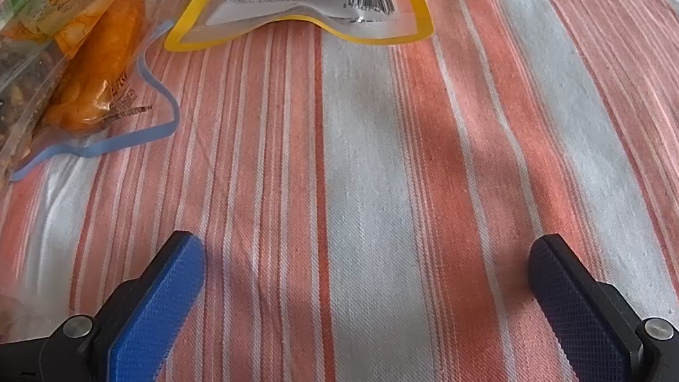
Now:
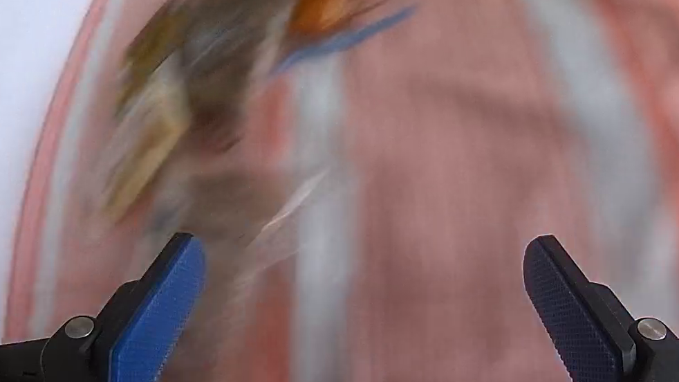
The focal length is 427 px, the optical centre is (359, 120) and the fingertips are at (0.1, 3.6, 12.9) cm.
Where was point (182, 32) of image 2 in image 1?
out of view
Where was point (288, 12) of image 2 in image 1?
[46, 95]
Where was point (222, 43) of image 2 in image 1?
out of view
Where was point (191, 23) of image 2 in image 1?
out of view
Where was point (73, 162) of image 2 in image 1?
out of view
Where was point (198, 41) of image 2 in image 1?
out of view
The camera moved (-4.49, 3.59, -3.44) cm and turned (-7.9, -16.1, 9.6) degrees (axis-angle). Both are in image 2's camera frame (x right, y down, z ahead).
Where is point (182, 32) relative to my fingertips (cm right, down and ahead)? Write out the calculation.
Same point in image 1: out of view, so can't triangulate
Depth ≈ 20.9 cm
Right of the camera ≈ -9.4 cm
Down from the camera ≈ -4.7 cm
From the fingertips = (right, down, depth) − fingertips = (-9.4, -4.7, 20.9) − (0.1, 3.6, 12.9) = (-9.5, -8.3, 8.0) cm
Is that point where the fingertips would close? no
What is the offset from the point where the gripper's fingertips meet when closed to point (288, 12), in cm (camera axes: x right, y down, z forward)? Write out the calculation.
Same point in image 1: (46, 95)
Lens distortion: too large to triangulate
Depth ≈ 18.8 cm
Right of the camera ≈ -3.2 cm
Down from the camera ≈ -4.9 cm
From the fingertips = (right, down, depth) − fingertips = (-3.2, -4.9, 18.8) − (0.1, 3.6, 12.9) = (-3.3, -8.5, 5.9) cm
Is that point where the fingertips would close? no
